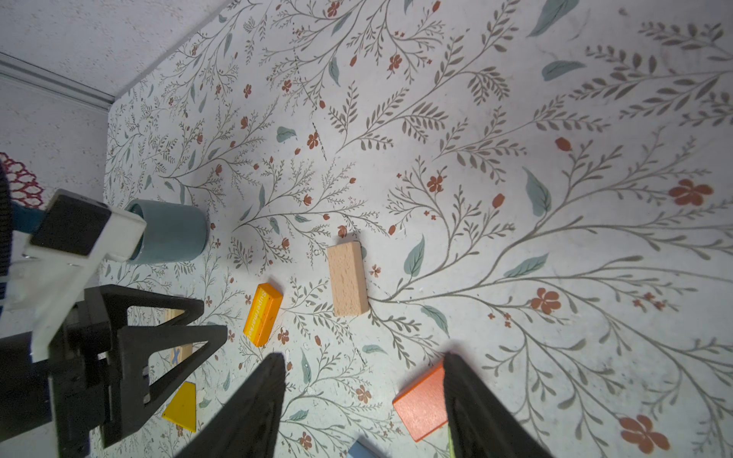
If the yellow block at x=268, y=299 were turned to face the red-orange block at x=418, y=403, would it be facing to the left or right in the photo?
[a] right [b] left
a
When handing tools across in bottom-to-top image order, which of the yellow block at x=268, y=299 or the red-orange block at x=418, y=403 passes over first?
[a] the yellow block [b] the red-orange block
b
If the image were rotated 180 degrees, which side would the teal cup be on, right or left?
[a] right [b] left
a
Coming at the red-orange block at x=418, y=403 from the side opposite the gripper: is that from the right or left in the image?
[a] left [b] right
b
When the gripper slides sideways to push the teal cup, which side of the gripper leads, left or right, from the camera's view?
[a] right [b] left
b
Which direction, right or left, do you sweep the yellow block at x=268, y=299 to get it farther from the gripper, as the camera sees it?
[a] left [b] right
a
